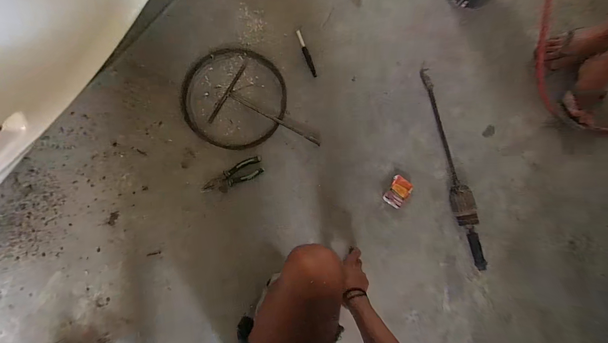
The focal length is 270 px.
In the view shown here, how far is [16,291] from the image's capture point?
0.660 m

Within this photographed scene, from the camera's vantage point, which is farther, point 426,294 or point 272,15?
point 272,15

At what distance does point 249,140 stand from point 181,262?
363 mm

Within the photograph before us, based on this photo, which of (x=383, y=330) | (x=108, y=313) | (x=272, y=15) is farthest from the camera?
(x=272, y=15)

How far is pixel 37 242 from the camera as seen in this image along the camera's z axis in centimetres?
67.7

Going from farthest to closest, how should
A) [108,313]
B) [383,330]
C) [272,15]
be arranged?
1. [272,15]
2. [108,313]
3. [383,330]

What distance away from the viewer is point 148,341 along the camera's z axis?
2.173ft

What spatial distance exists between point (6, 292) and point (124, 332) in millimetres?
304

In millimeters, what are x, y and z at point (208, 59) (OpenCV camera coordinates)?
(-274, -320, 773)

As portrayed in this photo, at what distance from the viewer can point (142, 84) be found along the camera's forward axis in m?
0.728

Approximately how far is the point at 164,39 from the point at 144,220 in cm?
49.6

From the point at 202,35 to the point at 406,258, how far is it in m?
0.853

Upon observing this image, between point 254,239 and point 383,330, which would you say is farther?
point 254,239

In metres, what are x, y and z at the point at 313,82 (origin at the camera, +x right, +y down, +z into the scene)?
(0.026, -0.259, 0.790)

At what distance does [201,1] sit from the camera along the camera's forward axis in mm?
789

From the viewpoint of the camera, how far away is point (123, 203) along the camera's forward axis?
0.696 meters

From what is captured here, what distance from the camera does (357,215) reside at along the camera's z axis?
0.757 metres

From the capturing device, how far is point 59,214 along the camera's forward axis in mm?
689

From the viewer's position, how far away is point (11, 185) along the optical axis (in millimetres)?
683

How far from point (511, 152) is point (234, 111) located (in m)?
0.736

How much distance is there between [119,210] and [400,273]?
2.485ft

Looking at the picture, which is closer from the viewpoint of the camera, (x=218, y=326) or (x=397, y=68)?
(x=218, y=326)

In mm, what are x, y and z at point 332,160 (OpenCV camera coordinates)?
(81, -31, 766)
